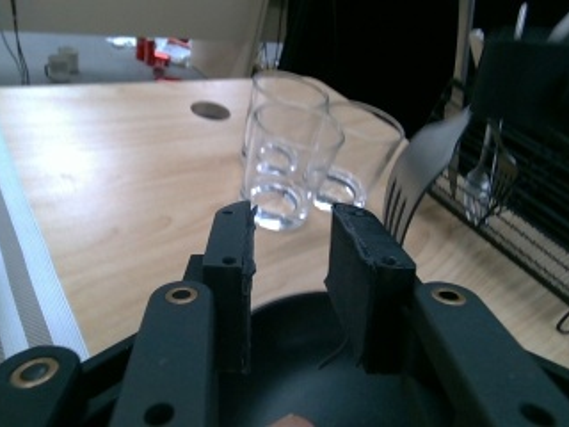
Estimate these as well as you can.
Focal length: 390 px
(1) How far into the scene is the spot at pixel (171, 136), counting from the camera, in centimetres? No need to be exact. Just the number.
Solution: 40
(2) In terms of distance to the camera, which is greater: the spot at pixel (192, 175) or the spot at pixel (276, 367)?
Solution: spot at pixel (192, 175)
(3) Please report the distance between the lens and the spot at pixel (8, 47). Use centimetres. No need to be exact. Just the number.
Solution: 189
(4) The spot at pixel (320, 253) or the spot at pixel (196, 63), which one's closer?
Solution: spot at pixel (320, 253)
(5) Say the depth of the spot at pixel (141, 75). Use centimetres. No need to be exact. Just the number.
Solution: 206
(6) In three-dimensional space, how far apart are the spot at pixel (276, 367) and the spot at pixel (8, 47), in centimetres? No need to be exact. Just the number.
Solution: 240
